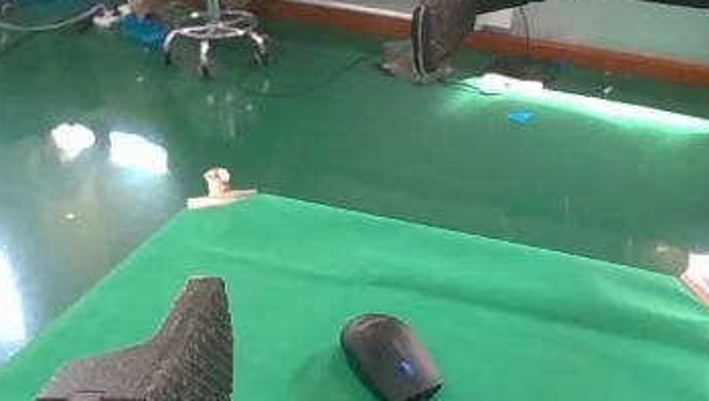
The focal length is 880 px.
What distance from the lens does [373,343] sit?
74.0 cm

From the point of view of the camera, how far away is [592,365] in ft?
2.466

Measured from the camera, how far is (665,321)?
2.625 ft

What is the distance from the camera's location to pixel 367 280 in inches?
34.24

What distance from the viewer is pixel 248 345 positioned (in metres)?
0.790

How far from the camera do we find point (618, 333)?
790mm

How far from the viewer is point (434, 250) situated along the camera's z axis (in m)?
0.909

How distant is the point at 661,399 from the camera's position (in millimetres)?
712
